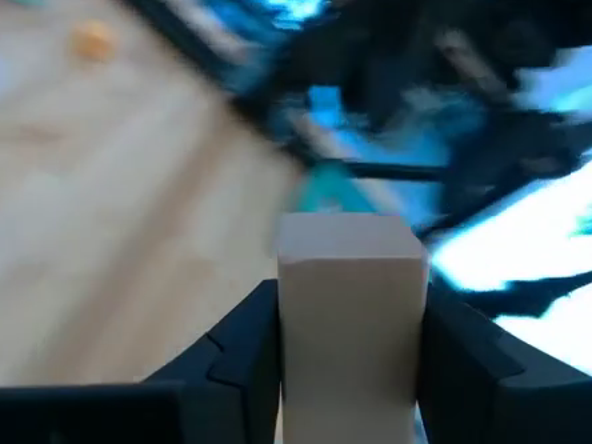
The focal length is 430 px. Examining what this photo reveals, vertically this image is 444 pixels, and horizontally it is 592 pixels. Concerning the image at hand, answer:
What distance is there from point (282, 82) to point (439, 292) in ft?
1.940

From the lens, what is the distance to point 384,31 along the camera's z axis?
0.210m

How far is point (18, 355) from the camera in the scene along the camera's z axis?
0.939ft

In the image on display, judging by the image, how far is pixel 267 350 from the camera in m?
0.080

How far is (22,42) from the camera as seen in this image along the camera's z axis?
433 millimetres

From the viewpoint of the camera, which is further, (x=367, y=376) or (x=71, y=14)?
(x=71, y=14)

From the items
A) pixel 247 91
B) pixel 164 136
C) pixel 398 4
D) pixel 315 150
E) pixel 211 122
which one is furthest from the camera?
pixel 315 150

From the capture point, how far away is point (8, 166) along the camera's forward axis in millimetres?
354

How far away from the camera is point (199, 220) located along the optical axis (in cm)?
47.6

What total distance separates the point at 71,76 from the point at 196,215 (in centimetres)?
19.6

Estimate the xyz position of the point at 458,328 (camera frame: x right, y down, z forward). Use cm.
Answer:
(2.9, 1.9, 7.6)

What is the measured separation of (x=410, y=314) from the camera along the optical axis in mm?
87

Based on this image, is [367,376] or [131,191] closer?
[367,376]

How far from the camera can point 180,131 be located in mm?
537

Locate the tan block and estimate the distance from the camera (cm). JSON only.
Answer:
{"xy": [350, 315], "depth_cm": 8.5}

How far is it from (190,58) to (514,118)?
1.731 ft

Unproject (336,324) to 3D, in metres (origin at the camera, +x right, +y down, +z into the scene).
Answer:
(0.008, 0.020, 0.085)
